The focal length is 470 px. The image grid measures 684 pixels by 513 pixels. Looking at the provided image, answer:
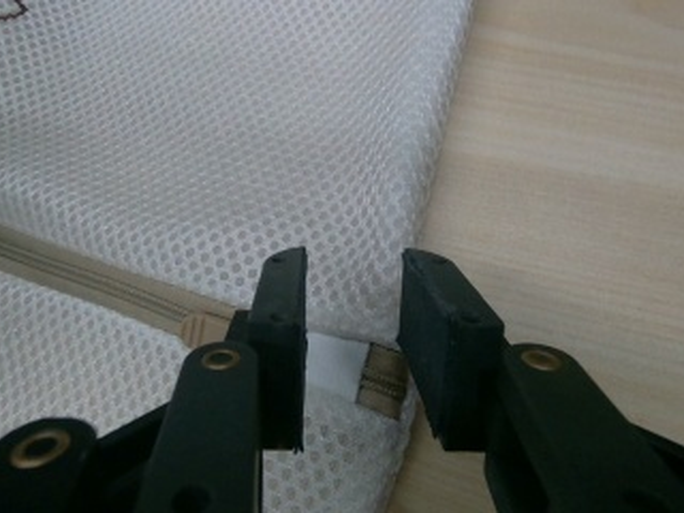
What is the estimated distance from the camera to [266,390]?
72 mm

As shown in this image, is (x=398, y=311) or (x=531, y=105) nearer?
(x=398, y=311)

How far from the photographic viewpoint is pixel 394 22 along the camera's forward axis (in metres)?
0.17

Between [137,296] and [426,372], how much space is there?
0.325 ft

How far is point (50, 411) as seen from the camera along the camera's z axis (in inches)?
4.60

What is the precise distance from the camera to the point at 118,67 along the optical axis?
178 mm

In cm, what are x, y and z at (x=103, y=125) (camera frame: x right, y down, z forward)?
(-8.9, -4.9, 16.9)

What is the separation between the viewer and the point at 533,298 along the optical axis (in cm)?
13.4

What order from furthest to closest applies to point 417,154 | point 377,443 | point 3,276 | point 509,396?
point 3,276 → point 417,154 → point 377,443 → point 509,396

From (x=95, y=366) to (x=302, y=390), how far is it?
0.08m

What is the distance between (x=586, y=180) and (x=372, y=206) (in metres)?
0.07

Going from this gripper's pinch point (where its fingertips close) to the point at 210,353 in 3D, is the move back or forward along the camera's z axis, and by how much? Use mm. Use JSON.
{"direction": "back", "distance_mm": 44}

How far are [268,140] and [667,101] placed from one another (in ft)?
0.41

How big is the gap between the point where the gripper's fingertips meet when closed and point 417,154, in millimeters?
40

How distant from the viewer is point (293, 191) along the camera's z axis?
0.14 meters

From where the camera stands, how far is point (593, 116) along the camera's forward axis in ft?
0.49

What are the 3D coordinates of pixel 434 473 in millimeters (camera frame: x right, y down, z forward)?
(23, 55, 119)

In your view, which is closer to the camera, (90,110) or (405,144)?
(405,144)

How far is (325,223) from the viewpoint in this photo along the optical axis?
0.12 meters

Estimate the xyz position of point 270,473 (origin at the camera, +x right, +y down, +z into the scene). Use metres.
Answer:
(-0.015, 0.046, 0.097)

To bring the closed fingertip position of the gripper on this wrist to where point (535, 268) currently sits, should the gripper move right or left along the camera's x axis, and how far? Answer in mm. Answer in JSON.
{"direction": "right", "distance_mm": 53}

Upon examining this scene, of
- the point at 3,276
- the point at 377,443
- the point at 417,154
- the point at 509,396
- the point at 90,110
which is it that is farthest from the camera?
the point at 90,110

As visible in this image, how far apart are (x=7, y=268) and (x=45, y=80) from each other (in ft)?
0.25

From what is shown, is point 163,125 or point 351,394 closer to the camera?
point 351,394

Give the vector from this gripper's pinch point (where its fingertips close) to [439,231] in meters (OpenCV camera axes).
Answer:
(0.027, -0.014, 0.031)

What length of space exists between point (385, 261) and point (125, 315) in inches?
3.29

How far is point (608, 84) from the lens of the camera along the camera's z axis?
0.15 meters
